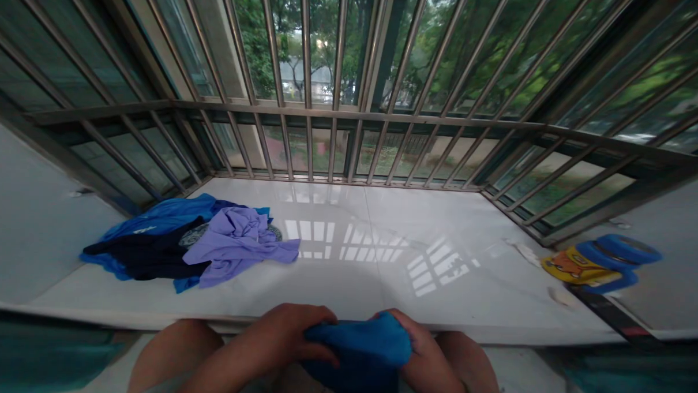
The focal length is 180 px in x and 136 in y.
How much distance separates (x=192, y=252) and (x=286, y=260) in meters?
0.237

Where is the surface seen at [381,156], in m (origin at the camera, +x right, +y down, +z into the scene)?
(0.859, -1.412, 4.768)

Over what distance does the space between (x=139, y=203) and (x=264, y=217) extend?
48.2 cm

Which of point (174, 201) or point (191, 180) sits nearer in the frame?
point (174, 201)

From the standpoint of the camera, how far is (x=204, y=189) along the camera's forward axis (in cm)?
84.8

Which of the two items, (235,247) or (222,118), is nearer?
(235,247)

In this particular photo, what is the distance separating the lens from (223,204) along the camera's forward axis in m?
0.686

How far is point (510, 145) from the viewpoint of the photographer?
0.826 meters

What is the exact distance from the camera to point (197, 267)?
44.9 centimetres

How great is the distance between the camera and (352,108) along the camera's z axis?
67.3 cm

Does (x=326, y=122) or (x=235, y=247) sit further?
(x=326, y=122)

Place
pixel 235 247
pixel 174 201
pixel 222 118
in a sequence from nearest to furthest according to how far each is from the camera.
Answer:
1. pixel 235 247
2. pixel 174 201
3. pixel 222 118

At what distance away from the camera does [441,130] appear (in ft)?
2.446

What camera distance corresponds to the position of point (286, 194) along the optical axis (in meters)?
1.004

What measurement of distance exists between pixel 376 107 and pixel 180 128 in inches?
31.03

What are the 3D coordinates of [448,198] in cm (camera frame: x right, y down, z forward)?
(53.6, 1.0, 100.7)

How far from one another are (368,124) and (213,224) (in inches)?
29.00

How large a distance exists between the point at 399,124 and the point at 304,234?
3.873ft

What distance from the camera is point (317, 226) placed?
1341 mm

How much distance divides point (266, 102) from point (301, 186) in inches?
20.06

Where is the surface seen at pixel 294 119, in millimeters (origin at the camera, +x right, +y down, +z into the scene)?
(-239, -443, 744)

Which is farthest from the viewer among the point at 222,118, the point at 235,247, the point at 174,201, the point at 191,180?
the point at 191,180

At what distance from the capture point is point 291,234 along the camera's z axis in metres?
1.392
